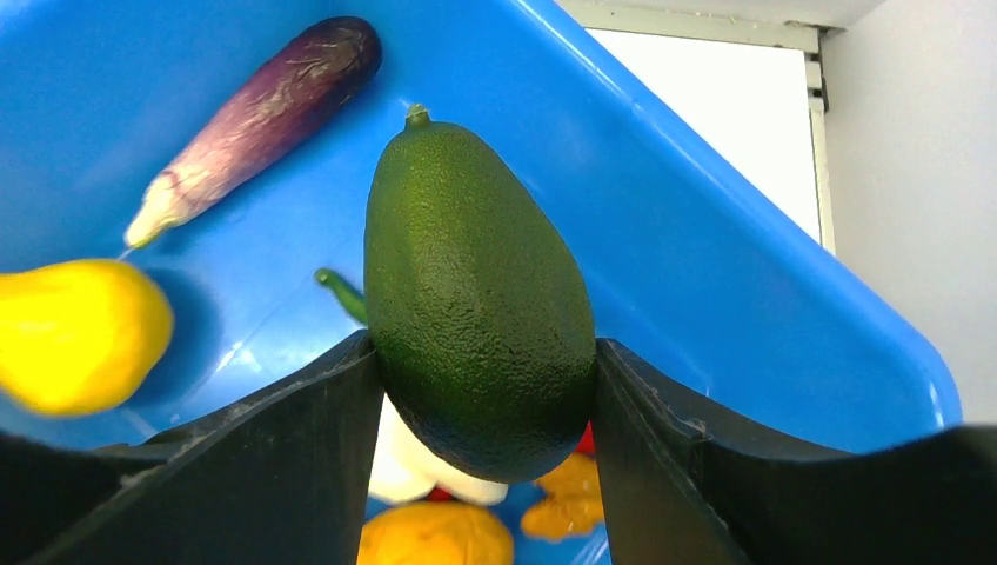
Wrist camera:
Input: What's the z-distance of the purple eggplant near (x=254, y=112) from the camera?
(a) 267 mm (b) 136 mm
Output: (a)
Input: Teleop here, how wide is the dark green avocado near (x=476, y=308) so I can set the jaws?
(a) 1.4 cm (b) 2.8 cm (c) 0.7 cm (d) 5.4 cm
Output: (d)
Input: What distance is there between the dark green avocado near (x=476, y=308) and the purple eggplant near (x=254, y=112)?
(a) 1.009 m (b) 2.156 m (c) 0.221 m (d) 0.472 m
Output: (c)
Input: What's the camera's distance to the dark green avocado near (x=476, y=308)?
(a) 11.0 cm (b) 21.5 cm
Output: (a)
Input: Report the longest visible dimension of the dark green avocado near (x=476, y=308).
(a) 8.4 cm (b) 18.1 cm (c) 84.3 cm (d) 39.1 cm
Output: (a)
